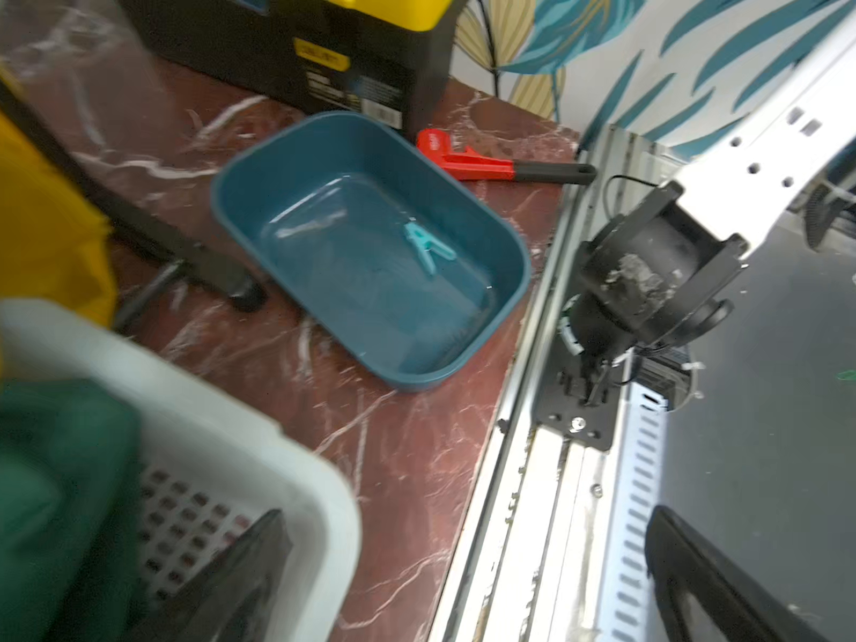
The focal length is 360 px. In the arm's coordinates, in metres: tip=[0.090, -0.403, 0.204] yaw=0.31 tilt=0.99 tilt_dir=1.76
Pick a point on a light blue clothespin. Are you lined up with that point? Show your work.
Light blue clothespin: at (422, 240)
Going straight down, the gripper lands at: (420, 532)
Gap right in the picture ~ -0.013 m
Gap up in the picture ~ 0.235 m
Picture right, in the arm's axes = (cos(yaw), sin(yaw)) = (cos(0.31), sin(0.31)) = (0.952, 0.305)
Picture up, in the arm's axes = (-sin(yaw), cos(yaw)) = (-0.305, 0.952)
Move = gap right * picture right + gap up * picture up = -0.013 * (0.952, 0.305) + 0.235 * (-0.305, 0.952) = (-0.084, 0.220) m
New position = tip + move = (0.090, -0.403) + (-0.084, 0.220) = (0.006, -0.183) m
Length of the move = sqrt((-0.084)**2 + 0.220**2) = 0.235 m
Lined up (within 0.02 m)? 0.235 >= 0.02, so no
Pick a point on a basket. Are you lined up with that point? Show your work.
Basket: at (197, 494)
Going straight down, the gripper lands at: (420, 532)
Gap right in the picture ~ -0.151 m
Gap up in the picture ~ 0.021 m
Picture right, in the arm's axes = (cos(yaw), sin(yaw)) = (cos(0.31), sin(0.31)) = (0.952, 0.305)
Picture up, in the arm's axes = (-sin(yaw), cos(yaw)) = (-0.305, 0.952)
Move = gap right * picture right + gap up * picture up = -0.151 * (0.952, 0.305) + 0.021 * (-0.305, 0.952) = (-0.150, -0.026) m
New position = tip + move = (0.090, -0.403) + (-0.150, -0.026) = (-0.060, -0.429) m
Length of the move = sqrt((-0.150)**2 + (-0.026)**2) = 0.152 m
Lined up (within 0.02 m)? 0.152 >= 0.02, so no
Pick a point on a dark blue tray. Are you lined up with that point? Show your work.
Dark blue tray: at (318, 197)
Going straight down, the gripper lands at: (420, 532)
Gap right in the picture ~ -0.119 m
Gap up in the picture ~ 0.278 m
Picture right, in the arm's axes = (cos(yaw), sin(yaw)) = (cos(0.31), sin(0.31)) = (0.952, 0.305)
Picture up, in the arm's axes = (-sin(yaw), cos(yaw)) = (-0.305, 0.952)
Move = gap right * picture right + gap up * picture up = -0.119 * (0.952, 0.305) + 0.278 * (-0.305, 0.952) = (-0.198, 0.228) m
New position = tip + move = (0.090, -0.403) + (-0.198, 0.228) = (-0.108, -0.175) m
Length of the move = sqrt((-0.198)**2 + 0.228**2) = 0.302 m
Lined up (within 0.02 m)? 0.302 >= 0.02, so no
